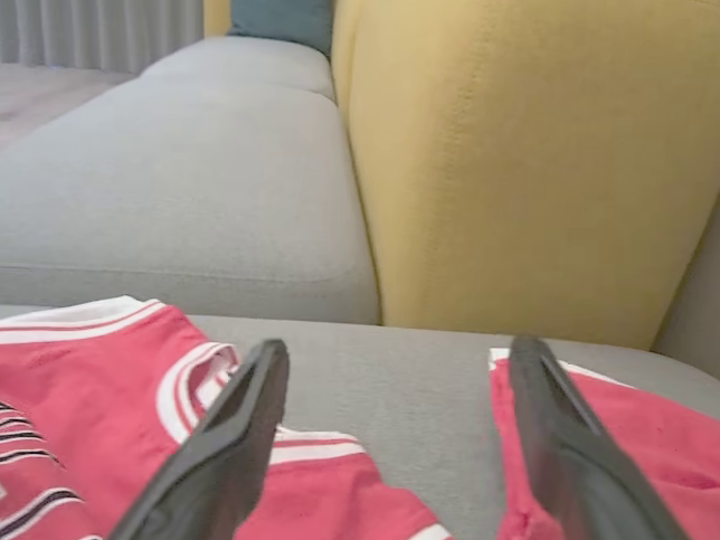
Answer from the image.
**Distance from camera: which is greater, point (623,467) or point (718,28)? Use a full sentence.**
Between point (623,467) and point (718,28), the more distant from the lens is point (718,28).

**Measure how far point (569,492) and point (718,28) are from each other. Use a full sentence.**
The actual distance between point (569,492) and point (718,28) is close to 541 millimeters.

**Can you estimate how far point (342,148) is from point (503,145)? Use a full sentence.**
Taking depth into account, point (503,145) and point (342,148) are 634 millimeters apart.

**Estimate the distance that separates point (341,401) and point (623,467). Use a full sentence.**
The direct distance between point (341,401) and point (623,467) works out to 286 millimeters.

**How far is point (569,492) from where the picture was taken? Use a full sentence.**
The range from the camera to point (569,492) is 75 millimeters.

